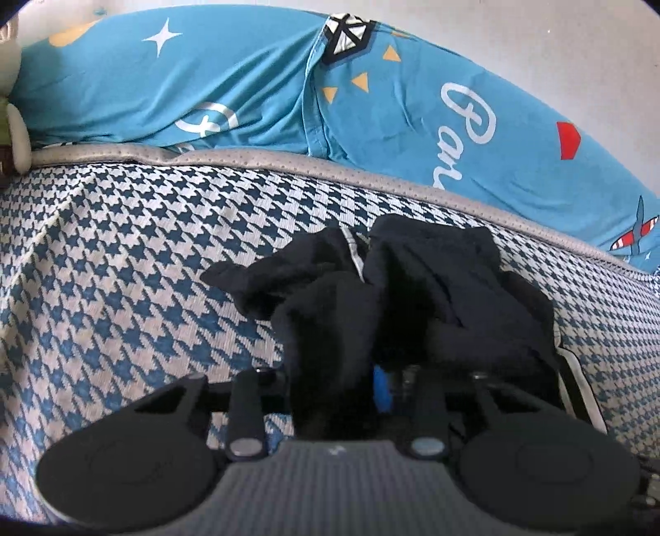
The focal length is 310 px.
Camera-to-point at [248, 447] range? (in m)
0.058 m
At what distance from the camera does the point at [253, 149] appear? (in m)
0.295 m
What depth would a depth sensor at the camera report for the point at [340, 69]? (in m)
0.260 m
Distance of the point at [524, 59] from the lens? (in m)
0.230 m
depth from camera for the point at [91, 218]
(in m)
0.203 m
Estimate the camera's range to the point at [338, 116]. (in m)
0.289 m
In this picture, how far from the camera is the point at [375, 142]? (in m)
0.306 m
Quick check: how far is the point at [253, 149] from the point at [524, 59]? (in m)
0.330 m
